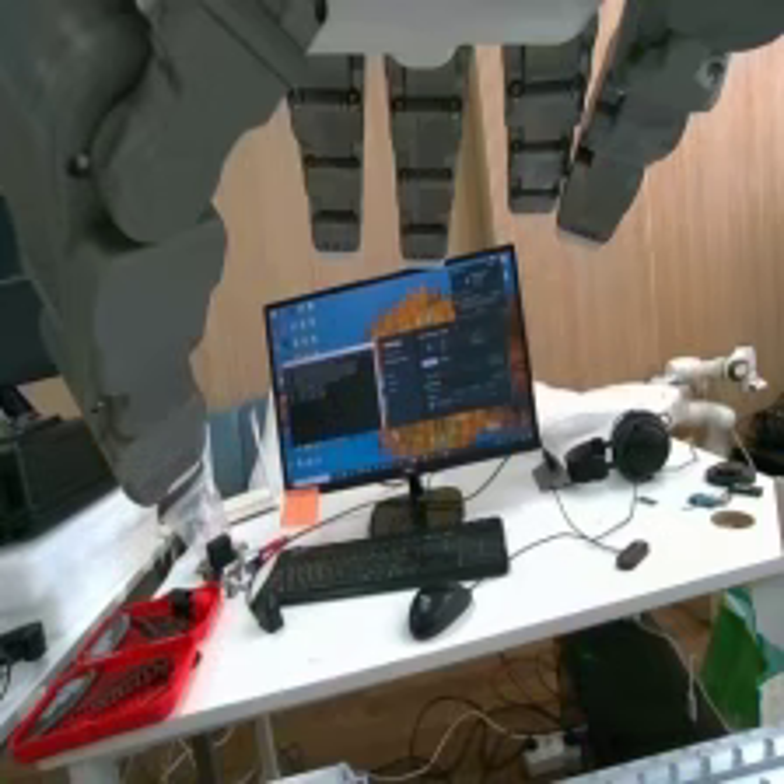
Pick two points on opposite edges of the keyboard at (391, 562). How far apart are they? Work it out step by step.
True size: about 42.8 cm
Edges: (267, 581), (505, 545)
Size in pixels = sqrt((505 - 267)^2 + (581 - 545)^2) = 241 px
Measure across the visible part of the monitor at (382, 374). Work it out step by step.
True size: about 52.8 cm
Edges: (276, 388), (526, 357)
Size in pixels = sqrt((526 - 276)^2 + (388 - 357)^2) = 252 px
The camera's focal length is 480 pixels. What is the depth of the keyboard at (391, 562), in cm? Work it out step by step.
Depth = focal length * true size / size in pixels = 480 * 42.8 / 241 = 85.2 cm
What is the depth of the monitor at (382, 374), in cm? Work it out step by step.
Depth = focal length * true size / size in pixels = 480 * 52.8 / 252 = 100.6 cm
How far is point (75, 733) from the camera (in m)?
0.60
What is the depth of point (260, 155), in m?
2.55
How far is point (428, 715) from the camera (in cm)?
163.9
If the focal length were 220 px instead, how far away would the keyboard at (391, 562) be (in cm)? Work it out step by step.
Depth = focal length * true size / size in pixels = 220 * 42.8 / 241 = 39.1 cm
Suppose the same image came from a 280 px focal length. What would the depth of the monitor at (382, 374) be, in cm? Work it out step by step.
Depth = focal length * true size / size in pixels = 280 * 52.8 / 252 = 58.7 cm
